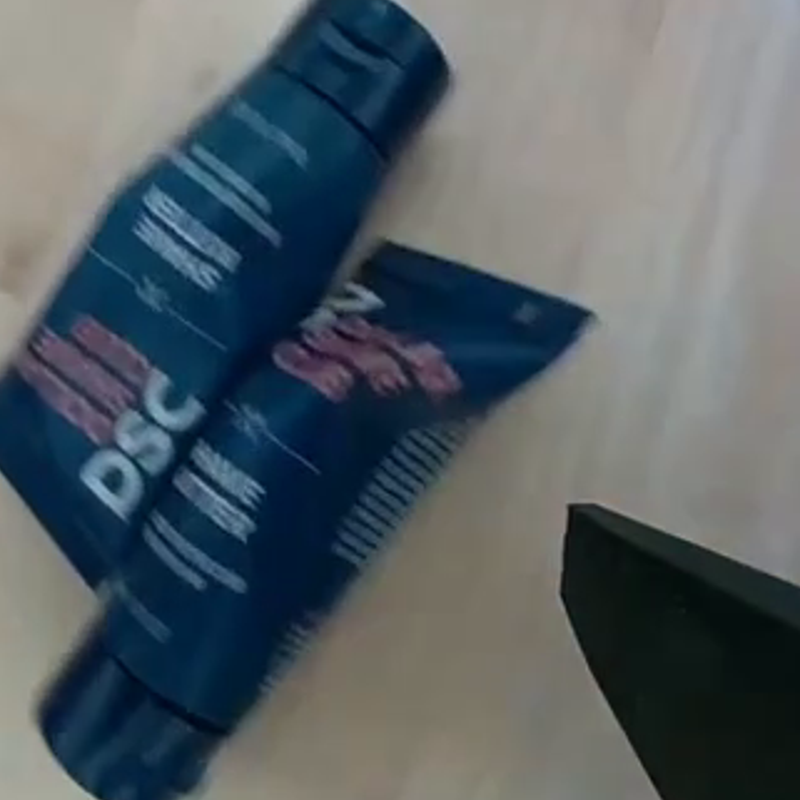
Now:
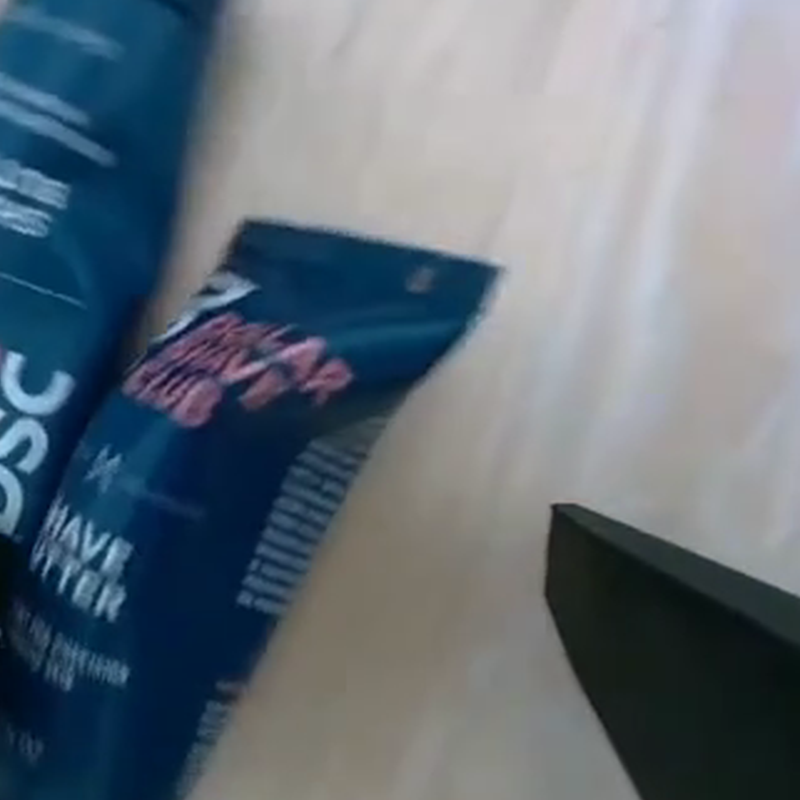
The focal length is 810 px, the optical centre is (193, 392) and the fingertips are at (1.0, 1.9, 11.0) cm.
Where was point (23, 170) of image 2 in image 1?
[209, 233]
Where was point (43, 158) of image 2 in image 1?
[227, 227]
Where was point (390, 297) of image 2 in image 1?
[497, 323]
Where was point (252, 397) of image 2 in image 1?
[378, 382]
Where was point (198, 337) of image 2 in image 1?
[334, 330]
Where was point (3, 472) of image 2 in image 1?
[127, 463]
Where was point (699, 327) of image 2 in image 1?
[758, 341]
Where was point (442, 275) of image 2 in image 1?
[543, 312]
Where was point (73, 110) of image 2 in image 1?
[259, 196]
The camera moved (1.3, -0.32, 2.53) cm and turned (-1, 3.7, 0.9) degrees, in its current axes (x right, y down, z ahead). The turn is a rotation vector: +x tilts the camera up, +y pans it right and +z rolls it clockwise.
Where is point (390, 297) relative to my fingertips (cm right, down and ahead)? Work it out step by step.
Same point in image 1: (497, 323)
Lens distortion: small
With the camera's turn undone = (497, 323) rotated by (1, -3.7, -0.9) degrees = (438, 306)
Disparity in x = 438 - 390 = 48 px
Pixels from centre = 438 - 193 = 245 px
Depth = (focal length × move right - pixels from centre × move ahead) / disparity = (810 × 1.3 - 245 × 2.53) / 48 = (1053 - 619.85) / 48 = 433.15 / 48 = 9.0 cm
Right of the camera = (x - centre x) × depth / focal length = (390 - 193) × 9.0 / 810 = 2.2 cm
Down from the camera = (y - centre y) × depth / focal length = (297 - 392) × 9.0 / 810 = -1.1 cm
From the fingertips = (right, down, depth) - fingertips = (2.2, -1.1, 9.0) - (1.0, 1.9, 11.0) = (1.2, -3.0, -2.0) cm
Would closing now pinch that exact spot? no
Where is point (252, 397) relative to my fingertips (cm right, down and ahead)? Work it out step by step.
Same point in image 1: (378, 382)
Lens distortion: small
With the camera's turn undone = (378, 382) rotated by (1, -3.7, -0.9) degrees = (323, 366)
Disparity in x = 323 - 252 = 71 px
Pixels from centre = 323 - 193 = 130 px
Depth = (focal length × move right - pixels from centre × move ahead) / disparity = (810 × 1.3 - 130 × 2.53) / 71 = (1053 - 328.9) / 71 = 724.1 / 71 = 10.2 cm
Right of the camera = (x - centre x) × depth / focal length = (252 - 193) × 10.2 / 810 = 0.7 cm
Down from the camera = (y - centre y) × depth / focal length = (397 - 392) × 10.2 / 810 = 0.1 cm
From the fingertips = (right, down, depth) - fingertips = (0.7, 0.1, 10.2) - (1.0, 1.9, 11.0) = (-0.3, -1.8, -0.8) cm
Would closing now pinch that exact spot? no
